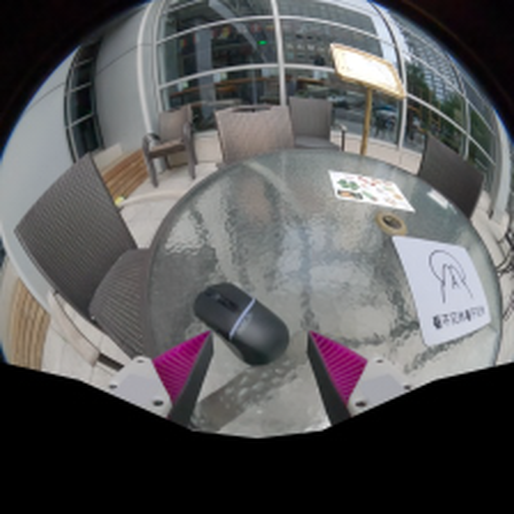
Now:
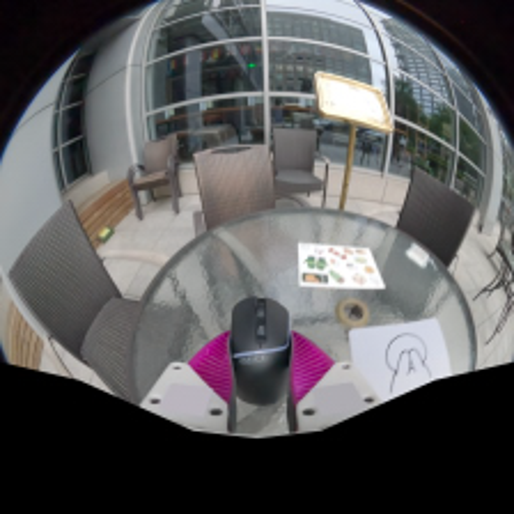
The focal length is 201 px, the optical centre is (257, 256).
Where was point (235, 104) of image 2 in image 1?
[248, 76]
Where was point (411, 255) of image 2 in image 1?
[433, 197]
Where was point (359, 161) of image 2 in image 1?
[373, 136]
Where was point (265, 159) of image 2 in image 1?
[285, 119]
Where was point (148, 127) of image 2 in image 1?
[161, 99]
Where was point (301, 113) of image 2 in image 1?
[315, 86]
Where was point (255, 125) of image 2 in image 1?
[270, 96]
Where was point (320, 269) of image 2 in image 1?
[353, 189]
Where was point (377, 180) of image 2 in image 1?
[392, 152]
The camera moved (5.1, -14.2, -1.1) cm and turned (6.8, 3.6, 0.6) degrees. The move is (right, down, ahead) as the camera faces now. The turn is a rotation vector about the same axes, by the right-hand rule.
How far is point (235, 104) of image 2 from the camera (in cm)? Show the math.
Same point in image 1: (248, 76)
Lens distortion: too large to triangulate
Estimated depth ≈ 212.7 cm
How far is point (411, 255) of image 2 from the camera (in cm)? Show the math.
Same point in image 1: (433, 197)
Lens distortion: too large to triangulate
Estimated depth ≈ 49.7 cm
